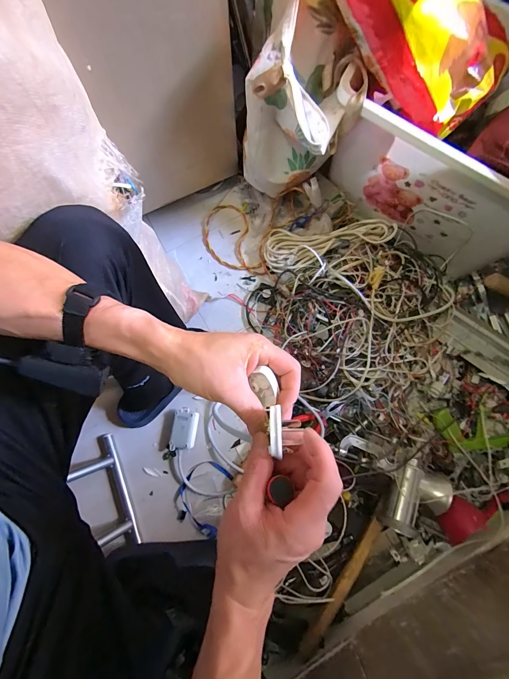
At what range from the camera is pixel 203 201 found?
0.850 m

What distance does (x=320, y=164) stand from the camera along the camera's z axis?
70.5 centimetres

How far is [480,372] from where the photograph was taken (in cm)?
70.6

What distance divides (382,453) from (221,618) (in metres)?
0.492

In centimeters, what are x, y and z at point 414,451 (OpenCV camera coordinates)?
(34.2, 23.7, 65.2)

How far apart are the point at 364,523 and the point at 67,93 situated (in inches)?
32.79

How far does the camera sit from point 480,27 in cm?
50.5

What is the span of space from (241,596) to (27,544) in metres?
0.248

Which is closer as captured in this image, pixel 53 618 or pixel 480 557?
pixel 53 618

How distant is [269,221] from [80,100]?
524 millimetres

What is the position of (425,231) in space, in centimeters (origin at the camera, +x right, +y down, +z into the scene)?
(37.0, -23.4, 65.9)

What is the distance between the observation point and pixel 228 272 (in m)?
0.811

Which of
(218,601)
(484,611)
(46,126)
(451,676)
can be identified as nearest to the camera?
(218,601)

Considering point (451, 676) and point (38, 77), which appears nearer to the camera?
point (38, 77)

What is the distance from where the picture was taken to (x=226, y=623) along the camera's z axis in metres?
0.232

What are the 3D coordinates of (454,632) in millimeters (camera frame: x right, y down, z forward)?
(290, 424, 444)

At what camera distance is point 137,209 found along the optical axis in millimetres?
508

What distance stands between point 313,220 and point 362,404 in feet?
1.534

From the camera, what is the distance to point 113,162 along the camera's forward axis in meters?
0.445

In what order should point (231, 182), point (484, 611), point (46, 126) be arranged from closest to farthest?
point (46, 126), point (484, 611), point (231, 182)

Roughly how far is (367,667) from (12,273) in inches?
27.65

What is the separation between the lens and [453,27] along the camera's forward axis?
0.482m

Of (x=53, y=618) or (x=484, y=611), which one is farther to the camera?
(x=484, y=611)
